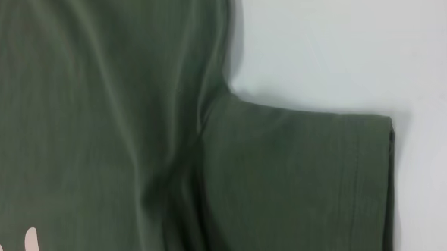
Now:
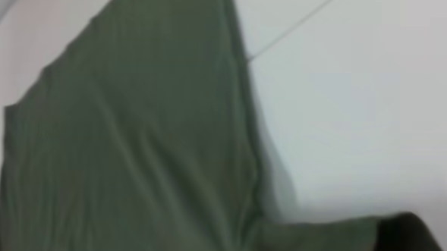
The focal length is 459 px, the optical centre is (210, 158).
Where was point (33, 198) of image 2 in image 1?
out of view
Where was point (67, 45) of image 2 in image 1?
out of view
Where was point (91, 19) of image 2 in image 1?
out of view
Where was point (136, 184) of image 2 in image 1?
[32, 19]
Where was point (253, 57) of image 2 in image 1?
out of view
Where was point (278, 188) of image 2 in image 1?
[244, 24]
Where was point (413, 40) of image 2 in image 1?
out of view
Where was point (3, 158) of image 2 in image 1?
out of view
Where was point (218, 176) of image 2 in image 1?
[156, 7]
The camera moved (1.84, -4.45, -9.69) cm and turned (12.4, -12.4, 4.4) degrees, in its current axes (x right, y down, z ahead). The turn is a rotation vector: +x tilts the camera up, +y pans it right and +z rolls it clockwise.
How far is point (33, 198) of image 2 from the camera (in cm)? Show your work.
Match in image 1: out of view, so can't triangulate
Depth by eye ~ 66.5 cm
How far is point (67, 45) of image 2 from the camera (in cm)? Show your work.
Match in image 1: out of view, so can't triangulate
Depth by eye ~ 74.6 cm
